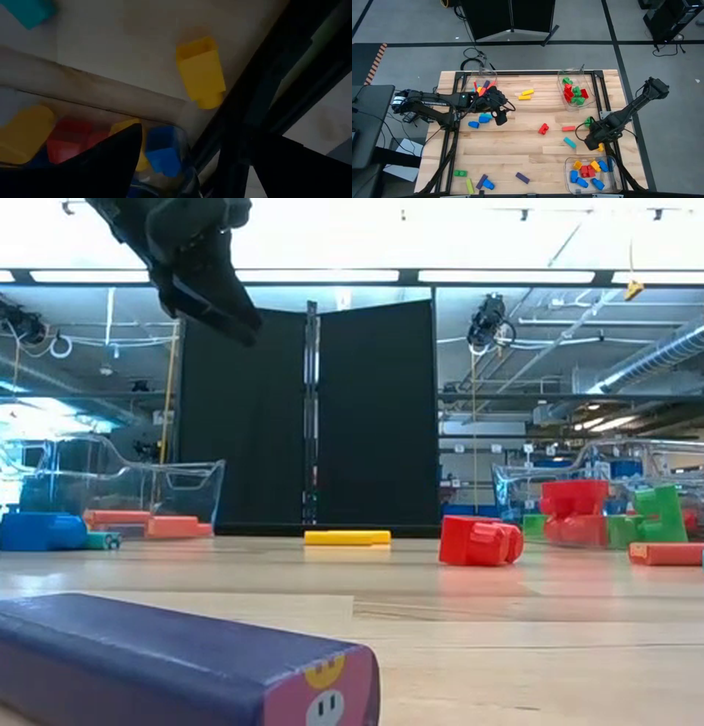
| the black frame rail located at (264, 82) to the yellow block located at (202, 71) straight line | 0.054 meters |
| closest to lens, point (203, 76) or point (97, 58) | Point (203, 76) |
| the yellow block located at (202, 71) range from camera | 0.133 meters |
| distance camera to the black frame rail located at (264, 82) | 0.146 meters |
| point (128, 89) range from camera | 0.180 meters |
